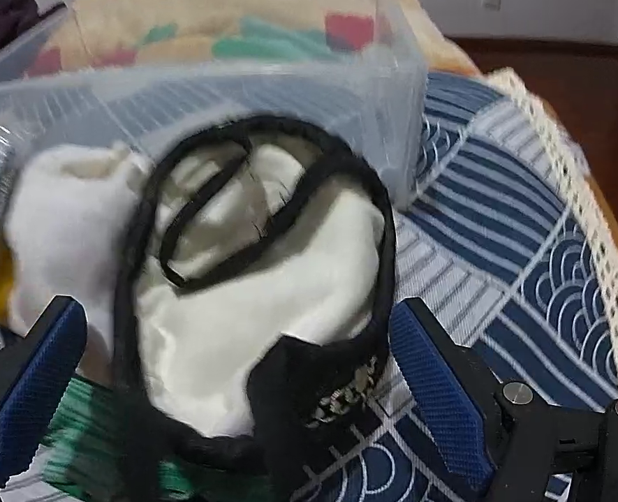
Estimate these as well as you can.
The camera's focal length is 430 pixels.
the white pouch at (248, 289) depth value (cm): 13.0
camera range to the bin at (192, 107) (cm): 17.8
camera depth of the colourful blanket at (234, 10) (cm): 28.7
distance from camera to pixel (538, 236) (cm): 18.2
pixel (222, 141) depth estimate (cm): 14.6
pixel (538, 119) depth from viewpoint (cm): 25.5
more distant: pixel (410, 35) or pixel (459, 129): pixel (459, 129)
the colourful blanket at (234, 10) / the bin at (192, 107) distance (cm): 16.1
